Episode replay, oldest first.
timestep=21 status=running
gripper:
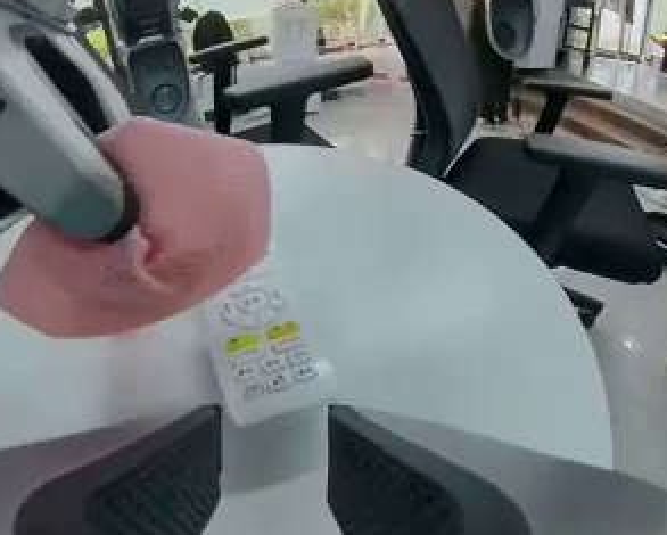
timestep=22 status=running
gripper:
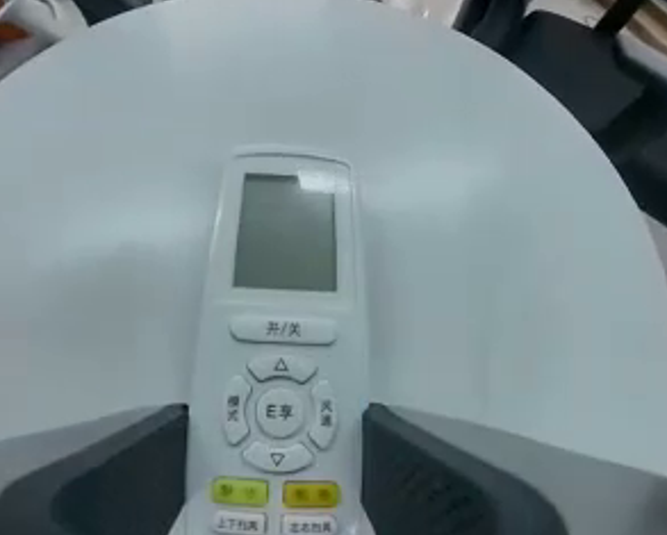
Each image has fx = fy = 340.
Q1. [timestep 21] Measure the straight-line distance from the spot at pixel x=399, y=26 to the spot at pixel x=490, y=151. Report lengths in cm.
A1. Approximately 47.9 cm

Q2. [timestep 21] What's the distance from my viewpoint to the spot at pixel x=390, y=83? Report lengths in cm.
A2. Approximately 281.9 cm

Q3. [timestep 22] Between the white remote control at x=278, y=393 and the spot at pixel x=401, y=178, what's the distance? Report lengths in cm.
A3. Approximately 12.5 cm

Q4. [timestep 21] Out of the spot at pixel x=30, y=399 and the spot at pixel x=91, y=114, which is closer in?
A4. The spot at pixel x=91, y=114

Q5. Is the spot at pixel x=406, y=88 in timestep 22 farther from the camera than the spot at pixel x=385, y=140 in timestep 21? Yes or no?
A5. No

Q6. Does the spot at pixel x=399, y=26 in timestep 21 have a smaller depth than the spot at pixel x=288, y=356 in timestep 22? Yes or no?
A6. No

